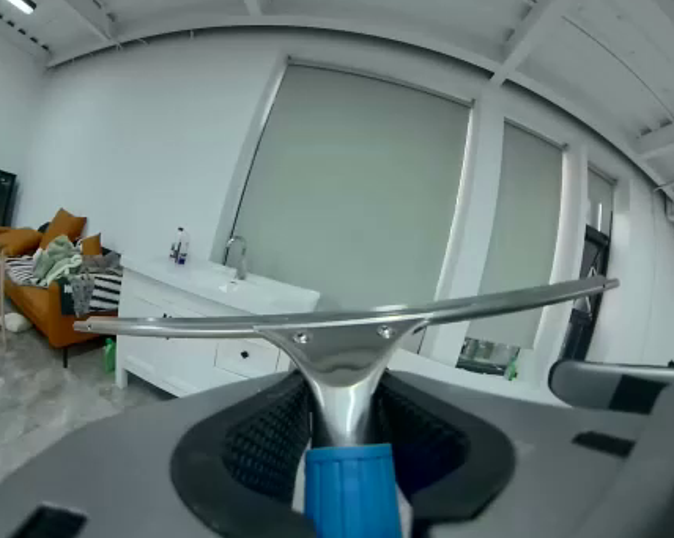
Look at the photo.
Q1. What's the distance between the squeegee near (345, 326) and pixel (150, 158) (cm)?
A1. Around 222 centimeters

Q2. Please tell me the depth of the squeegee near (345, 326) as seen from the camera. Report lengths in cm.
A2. Around 12 centimeters

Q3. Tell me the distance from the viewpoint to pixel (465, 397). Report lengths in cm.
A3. Around 7 centimeters

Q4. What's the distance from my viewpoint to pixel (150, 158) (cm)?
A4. Around 149 centimeters

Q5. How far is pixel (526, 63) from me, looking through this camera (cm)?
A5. Around 117 centimeters

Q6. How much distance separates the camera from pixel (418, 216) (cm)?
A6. Around 167 centimeters

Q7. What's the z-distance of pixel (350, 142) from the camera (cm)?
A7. Around 164 centimeters

